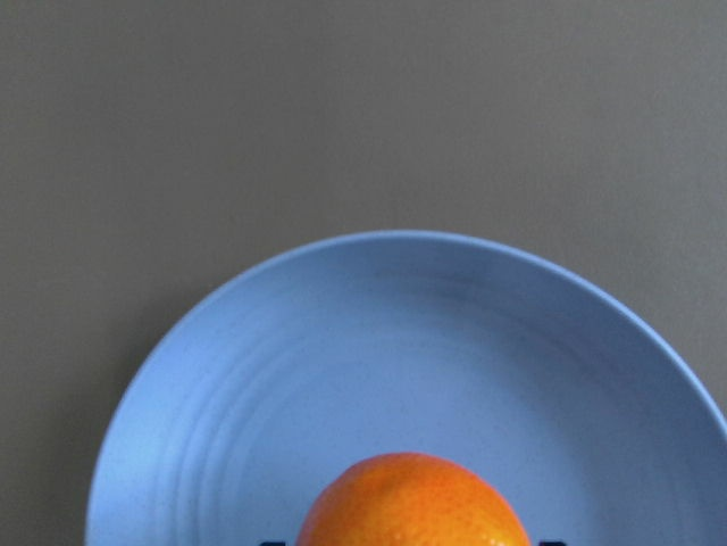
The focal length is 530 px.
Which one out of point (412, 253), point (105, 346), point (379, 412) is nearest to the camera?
point (412, 253)

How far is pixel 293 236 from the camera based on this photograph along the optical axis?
218 mm

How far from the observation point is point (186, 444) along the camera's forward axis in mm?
203

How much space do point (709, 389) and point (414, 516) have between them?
0.136 metres

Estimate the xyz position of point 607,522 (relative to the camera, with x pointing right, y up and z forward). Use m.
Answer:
(0.088, -0.091, 0.190)

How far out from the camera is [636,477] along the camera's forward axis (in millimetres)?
185

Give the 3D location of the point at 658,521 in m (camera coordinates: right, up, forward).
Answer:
(0.102, -0.087, 0.182)

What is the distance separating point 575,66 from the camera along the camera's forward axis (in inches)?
8.08

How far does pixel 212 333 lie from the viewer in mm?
193

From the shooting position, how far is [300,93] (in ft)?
0.725

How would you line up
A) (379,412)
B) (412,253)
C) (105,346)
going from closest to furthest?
1. (412,253)
2. (379,412)
3. (105,346)

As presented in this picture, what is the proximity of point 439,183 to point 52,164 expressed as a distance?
0.173m

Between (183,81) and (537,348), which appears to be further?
(183,81)

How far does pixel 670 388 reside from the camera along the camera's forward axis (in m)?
0.172

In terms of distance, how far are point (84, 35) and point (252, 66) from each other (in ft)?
0.273

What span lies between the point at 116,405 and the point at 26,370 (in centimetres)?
4.6

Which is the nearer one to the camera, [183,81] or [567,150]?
[567,150]

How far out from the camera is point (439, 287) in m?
0.194

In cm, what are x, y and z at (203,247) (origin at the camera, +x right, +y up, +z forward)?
(-6.9, 1.0, 22.4)

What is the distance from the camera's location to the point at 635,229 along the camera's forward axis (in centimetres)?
19.9

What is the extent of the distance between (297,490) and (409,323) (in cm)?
8.0

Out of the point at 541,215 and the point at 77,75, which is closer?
the point at 541,215

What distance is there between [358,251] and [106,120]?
0.451 feet
